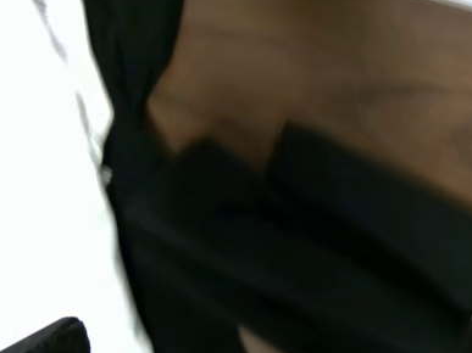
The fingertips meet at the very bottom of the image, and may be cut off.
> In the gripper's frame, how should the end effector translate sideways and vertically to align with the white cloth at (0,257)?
left by 5.9 in; down by 2.0 in
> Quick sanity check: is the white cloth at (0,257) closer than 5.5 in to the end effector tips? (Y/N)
N
